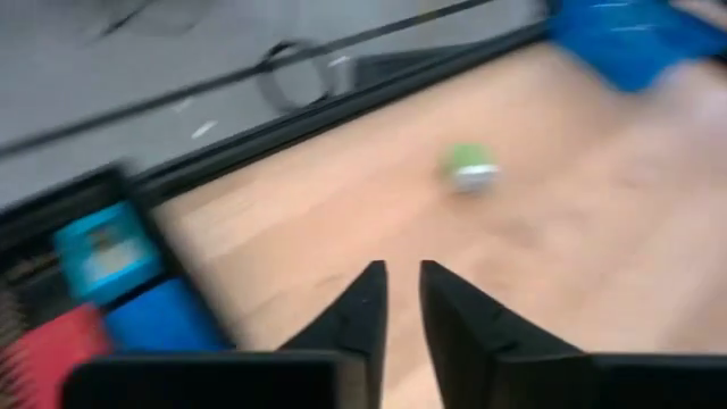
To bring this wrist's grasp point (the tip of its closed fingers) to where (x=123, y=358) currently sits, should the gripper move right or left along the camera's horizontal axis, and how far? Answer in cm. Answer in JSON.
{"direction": "left", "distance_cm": 3.4}

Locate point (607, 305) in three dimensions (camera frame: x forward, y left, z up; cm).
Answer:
(27.9, -18.4, -7.4)

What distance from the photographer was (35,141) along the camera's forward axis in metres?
1.271

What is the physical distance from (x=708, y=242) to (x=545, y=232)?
15.6 cm

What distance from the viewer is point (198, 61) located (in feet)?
5.193

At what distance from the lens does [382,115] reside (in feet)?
1.188

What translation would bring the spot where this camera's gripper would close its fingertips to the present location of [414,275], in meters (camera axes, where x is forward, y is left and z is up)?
(0.162, -0.025, -0.030)

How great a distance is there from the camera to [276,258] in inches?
10.43

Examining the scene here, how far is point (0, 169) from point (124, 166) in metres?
1.421

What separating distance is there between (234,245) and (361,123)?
0.545 feet

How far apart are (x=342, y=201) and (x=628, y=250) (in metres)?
0.246

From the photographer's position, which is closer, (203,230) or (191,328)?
(191,328)

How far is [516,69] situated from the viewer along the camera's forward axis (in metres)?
0.436

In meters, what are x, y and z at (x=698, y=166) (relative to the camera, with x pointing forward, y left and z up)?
(0.381, -0.347, 0.044)

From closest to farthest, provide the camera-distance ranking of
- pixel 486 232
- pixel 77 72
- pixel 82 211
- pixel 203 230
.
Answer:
pixel 82 211, pixel 203 230, pixel 486 232, pixel 77 72

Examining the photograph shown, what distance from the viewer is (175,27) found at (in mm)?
1693

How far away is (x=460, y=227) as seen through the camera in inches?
11.86

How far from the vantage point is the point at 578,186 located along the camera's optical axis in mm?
344

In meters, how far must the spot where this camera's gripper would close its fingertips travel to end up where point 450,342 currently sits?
0.034

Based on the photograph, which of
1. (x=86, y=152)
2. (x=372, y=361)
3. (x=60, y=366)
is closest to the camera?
(x=372, y=361)

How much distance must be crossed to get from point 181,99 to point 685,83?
5.085 feet

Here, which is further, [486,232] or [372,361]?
[486,232]

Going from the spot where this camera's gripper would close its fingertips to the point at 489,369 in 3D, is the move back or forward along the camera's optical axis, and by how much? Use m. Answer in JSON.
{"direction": "back", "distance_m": 0.051}

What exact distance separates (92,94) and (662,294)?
5.891ft

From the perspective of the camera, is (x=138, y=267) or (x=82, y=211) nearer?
(x=138, y=267)

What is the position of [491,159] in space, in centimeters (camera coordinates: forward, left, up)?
(34.9, -11.8, 4.7)

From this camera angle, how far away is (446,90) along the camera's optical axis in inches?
15.66
